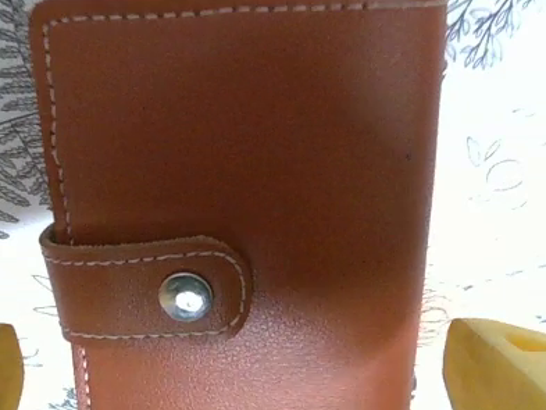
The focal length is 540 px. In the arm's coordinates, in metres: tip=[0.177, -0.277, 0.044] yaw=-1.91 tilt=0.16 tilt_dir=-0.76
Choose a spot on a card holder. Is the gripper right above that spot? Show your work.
Card holder: pixel (243, 231)
Where the gripper would land: (228, 320)
Offset right in the image ≈ 0.003 m
Offset up in the image ≈ 0.017 m
Image right, in the arm's axes = (cos(yaw), sin(yaw)) = (cos(-1.91), sin(-1.91)) = (-0.333, -0.943)
Image up, in the arm's axes = (-sin(yaw), cos(yaw)) = (0.943, -0.333)
Move = offset right × image right + offset up × image up = 0.003 × (-0.333, -0.943) + 0.017 × (0.943, -0.333) = (0.015, -0.008) m
Target = tip + move = (0.177, -0.277) + (0.015, -0.008) = (0.192, -0.285) m
Length of the move = √(0.015² + (-0.008)²) = 0.017 m
Lined up (within 0.02 m)? 0.017 < 0.02, so yes
